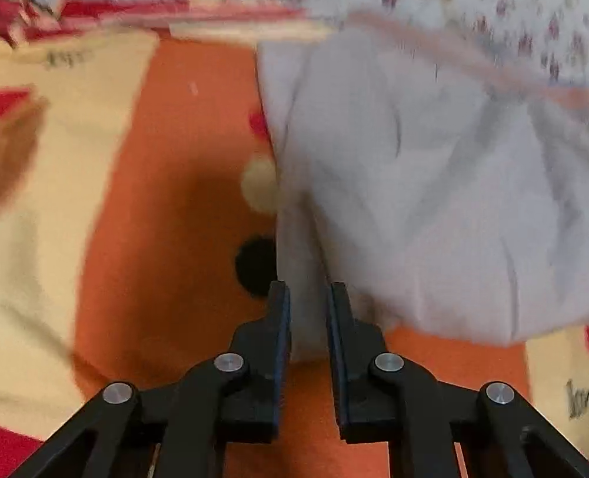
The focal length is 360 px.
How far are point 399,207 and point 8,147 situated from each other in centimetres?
23.5

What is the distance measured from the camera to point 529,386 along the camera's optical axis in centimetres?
17.9

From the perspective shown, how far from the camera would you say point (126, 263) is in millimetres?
163

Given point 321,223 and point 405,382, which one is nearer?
point 405,382

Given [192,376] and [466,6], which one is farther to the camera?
[466,6]

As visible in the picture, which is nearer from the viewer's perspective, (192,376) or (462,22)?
(192,376)

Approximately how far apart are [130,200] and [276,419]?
0.486 ft

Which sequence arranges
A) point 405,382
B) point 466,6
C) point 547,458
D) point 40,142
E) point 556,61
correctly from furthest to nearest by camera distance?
point 556,61, point 466,6, point 40,142, point 405,382, point 547,458

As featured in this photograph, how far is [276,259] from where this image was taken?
18.3 centimetres

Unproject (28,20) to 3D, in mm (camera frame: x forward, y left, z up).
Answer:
(227, 258, 199)

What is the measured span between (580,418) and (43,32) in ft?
1.764

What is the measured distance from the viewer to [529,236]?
0.611ft

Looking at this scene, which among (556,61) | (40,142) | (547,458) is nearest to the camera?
(547,458)

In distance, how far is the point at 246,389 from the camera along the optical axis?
76 mm

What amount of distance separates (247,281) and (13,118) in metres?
0.205

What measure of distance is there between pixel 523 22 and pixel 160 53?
1.343 ft

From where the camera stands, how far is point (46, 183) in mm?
164

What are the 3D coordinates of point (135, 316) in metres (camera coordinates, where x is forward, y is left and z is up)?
(0.153, 0.073, -0.036)

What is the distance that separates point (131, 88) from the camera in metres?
0.222

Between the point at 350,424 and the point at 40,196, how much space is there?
0.185m

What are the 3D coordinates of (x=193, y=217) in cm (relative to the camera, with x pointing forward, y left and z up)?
(18.4, 5.3, 1.1)

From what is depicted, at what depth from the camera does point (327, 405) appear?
0.509 ft

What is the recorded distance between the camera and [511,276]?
17.2 cm
